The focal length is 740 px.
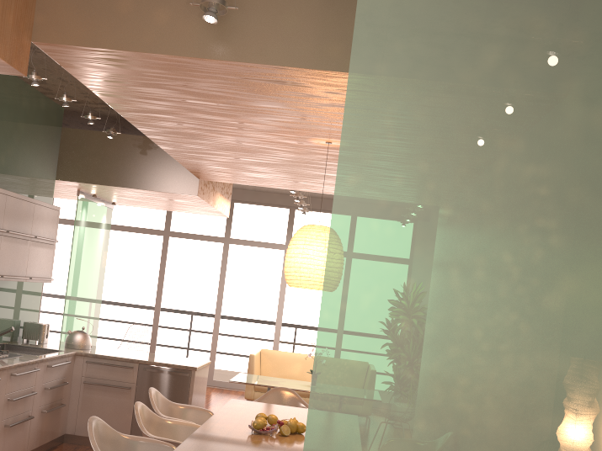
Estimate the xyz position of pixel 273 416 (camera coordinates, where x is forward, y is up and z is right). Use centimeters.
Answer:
(493, -129, -19)

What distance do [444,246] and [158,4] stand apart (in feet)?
6.69

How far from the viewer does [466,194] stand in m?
2.46

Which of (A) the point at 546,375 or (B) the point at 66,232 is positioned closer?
(A) the point at 546,375

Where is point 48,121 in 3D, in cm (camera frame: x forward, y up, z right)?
(772, 106, -260)

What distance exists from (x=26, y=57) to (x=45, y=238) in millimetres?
3474

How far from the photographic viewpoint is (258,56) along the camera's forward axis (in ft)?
11.9

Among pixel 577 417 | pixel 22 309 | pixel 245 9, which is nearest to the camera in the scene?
pixel 577 417

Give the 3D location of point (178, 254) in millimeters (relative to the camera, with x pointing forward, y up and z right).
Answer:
(12340, -487, -2033)

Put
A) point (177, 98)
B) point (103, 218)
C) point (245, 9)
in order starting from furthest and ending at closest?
point (103, 218) > point (177, 98) > point (245, 9)

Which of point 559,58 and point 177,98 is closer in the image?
point 559,58

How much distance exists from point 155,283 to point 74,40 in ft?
29.3

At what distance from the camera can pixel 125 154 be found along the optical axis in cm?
801

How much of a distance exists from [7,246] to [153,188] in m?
2.06

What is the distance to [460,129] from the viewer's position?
8.15 ft

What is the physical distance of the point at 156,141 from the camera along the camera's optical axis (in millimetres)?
6013

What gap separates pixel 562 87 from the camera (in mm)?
2476

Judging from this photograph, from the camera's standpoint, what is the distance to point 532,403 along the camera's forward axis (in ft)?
7.81

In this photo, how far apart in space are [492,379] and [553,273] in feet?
1.30

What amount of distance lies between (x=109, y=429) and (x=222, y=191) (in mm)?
5281

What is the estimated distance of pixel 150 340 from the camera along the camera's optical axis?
12224 millimetres

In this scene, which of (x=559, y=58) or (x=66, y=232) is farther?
(x=66, y=232)

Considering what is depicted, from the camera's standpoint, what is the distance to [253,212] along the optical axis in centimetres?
1233
